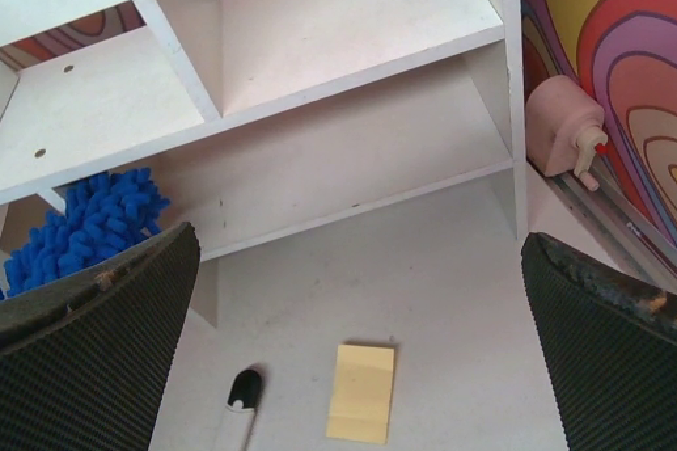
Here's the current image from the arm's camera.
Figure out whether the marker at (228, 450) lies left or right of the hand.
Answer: left
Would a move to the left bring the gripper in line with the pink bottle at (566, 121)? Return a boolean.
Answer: False
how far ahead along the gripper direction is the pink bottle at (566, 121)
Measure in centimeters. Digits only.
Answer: 27.3
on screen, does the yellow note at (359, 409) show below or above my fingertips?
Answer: Below
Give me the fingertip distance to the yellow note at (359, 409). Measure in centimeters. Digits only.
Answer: 33.4
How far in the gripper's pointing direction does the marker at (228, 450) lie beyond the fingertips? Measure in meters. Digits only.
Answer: 0.019
